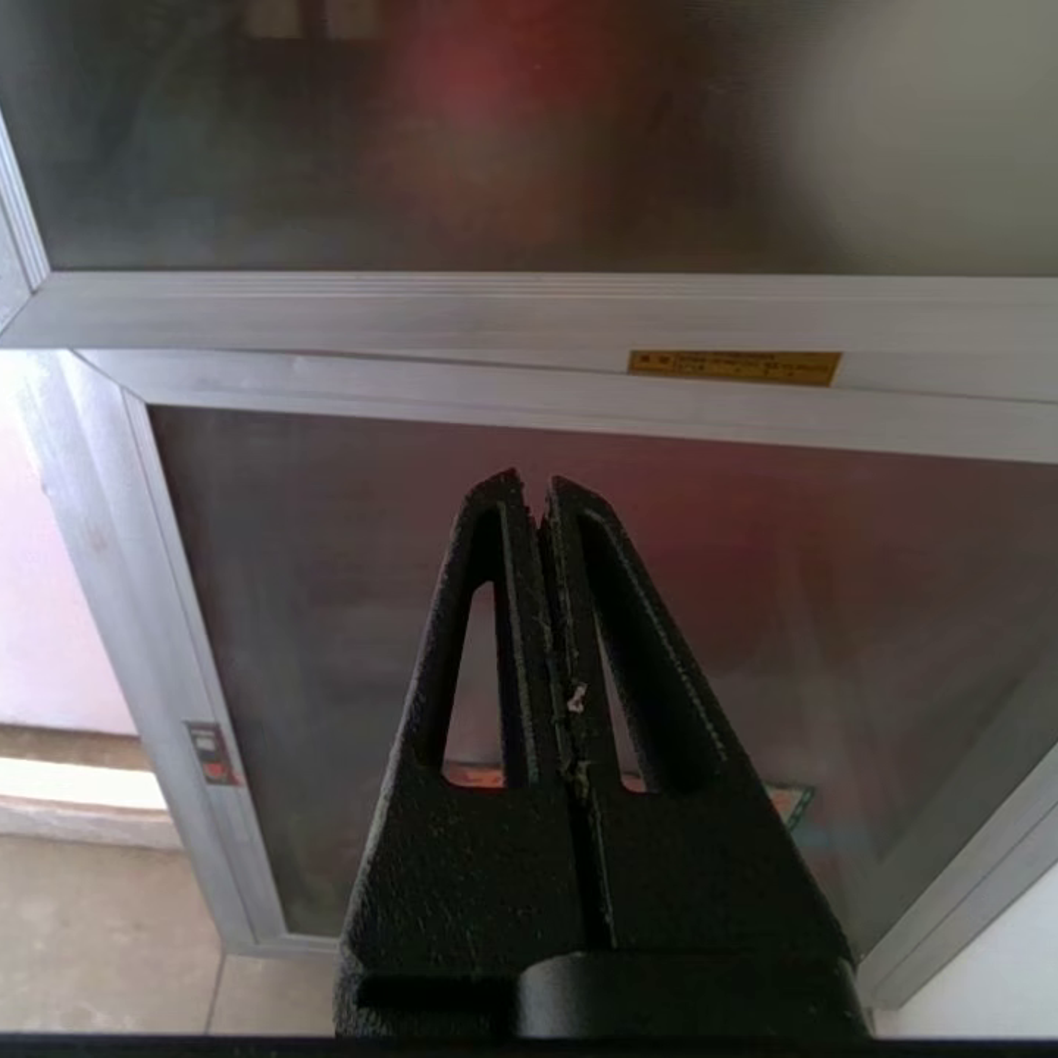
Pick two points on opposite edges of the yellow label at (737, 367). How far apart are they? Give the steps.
Physical size ≈ 8.7 cm
Edges: (628, 366), (838, 369)
Size in the image = √((838 - 628)² + (369 - 366)²) = 210 px
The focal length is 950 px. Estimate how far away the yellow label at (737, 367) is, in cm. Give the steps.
Depth = focal length · physical size / size in the image = 950 · 8.7 / 210 = 39.4 cm
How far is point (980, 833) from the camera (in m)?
0.670
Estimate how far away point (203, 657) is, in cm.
60.7
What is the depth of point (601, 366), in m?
0.408
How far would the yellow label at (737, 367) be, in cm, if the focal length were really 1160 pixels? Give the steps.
Depth = focal length · physical size / size in the image = 1160 · 8.7 / 210 = 48.1 cm
